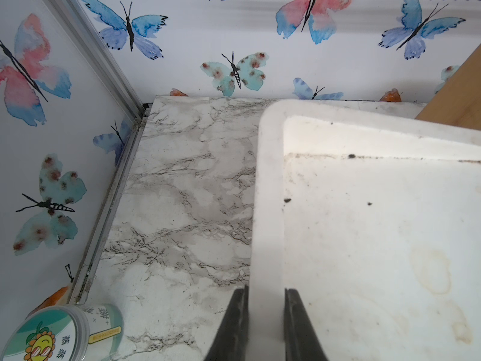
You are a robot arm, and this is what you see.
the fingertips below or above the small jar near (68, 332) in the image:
Above
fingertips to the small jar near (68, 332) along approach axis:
2.8 in
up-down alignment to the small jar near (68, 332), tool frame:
Down: 6.3 in
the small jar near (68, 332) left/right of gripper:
Left
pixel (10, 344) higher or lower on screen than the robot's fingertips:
Lower
